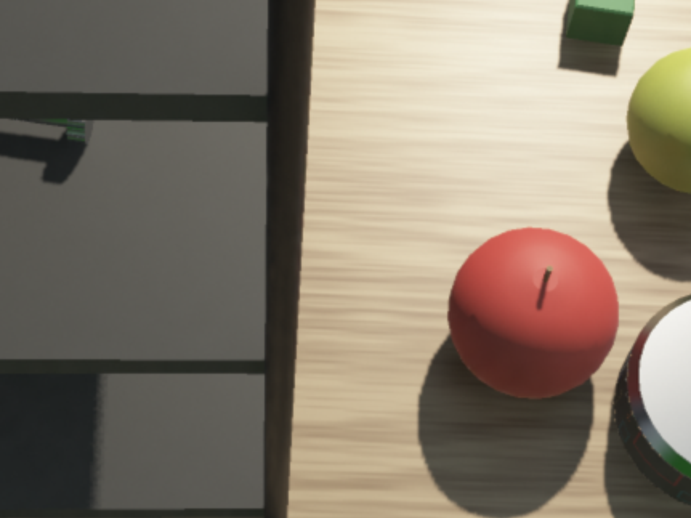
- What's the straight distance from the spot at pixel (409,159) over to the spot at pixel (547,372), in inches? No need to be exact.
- 5in
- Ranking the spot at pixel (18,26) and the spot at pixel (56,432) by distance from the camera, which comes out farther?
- the spot at pixel (56,432)
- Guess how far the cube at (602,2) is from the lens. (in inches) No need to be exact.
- 28in
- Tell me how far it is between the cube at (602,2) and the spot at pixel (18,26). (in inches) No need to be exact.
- 16in
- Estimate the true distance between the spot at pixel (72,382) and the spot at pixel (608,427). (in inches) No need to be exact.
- 8in
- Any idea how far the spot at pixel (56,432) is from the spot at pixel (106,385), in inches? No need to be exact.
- 1in
